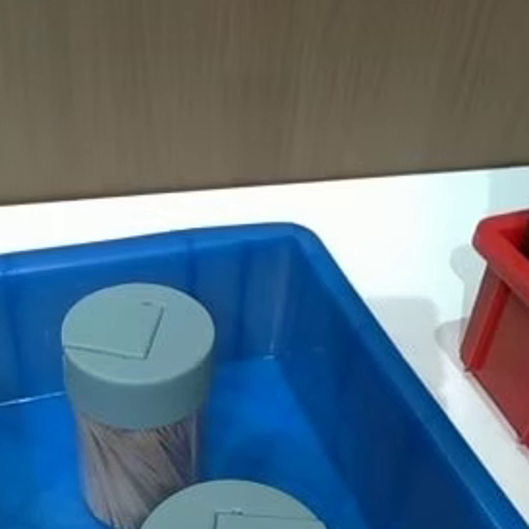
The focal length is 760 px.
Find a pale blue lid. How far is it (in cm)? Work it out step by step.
Location: (138, 340)
Endpoints: (64, 356), (211, 356)
Apparent size = 211 - 64 = 147 px
Physical size ≈ 4.5 cm
Depth = focal length × physical size / apparent size = 760 × 4.5 / 147 = 23.3 cm
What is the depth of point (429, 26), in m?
0.454
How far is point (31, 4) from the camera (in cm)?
39.6
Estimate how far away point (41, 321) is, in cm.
30.9
